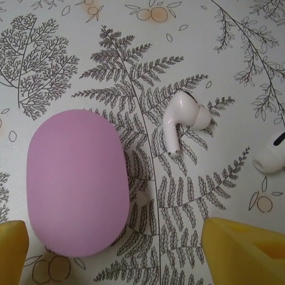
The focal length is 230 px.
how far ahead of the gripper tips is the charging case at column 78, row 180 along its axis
About 0.3 inches
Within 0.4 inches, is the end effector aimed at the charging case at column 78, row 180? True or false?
False
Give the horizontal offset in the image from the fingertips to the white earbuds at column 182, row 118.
Right: 1.3 inches
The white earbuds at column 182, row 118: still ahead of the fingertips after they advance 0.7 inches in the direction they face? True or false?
True
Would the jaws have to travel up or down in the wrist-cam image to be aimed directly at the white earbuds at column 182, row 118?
Up
